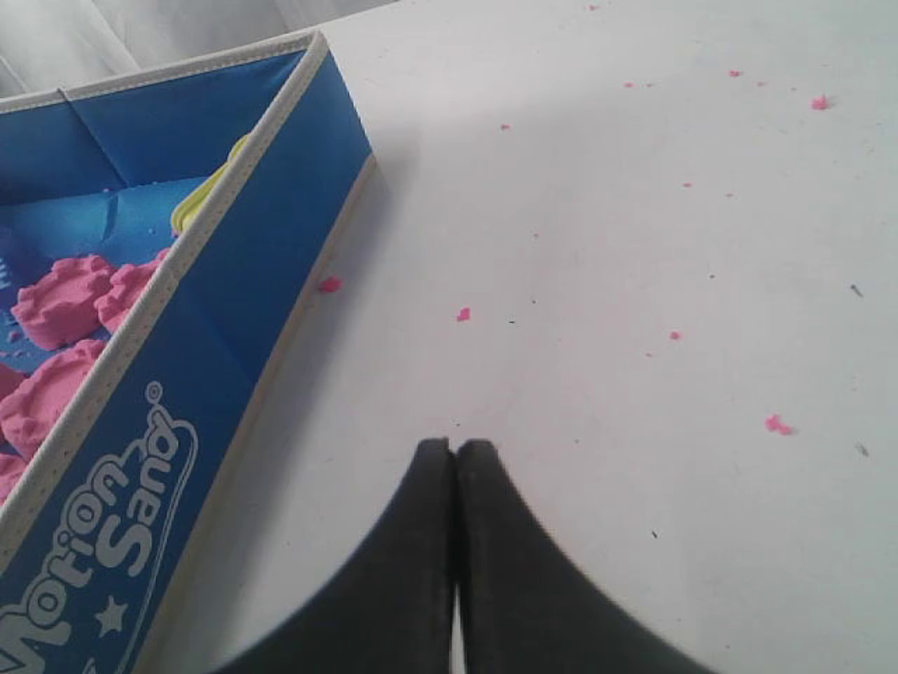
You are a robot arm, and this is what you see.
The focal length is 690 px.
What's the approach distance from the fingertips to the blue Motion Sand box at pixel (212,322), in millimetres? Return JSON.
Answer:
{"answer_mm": 174}
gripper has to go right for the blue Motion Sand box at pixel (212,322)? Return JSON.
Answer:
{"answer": false}
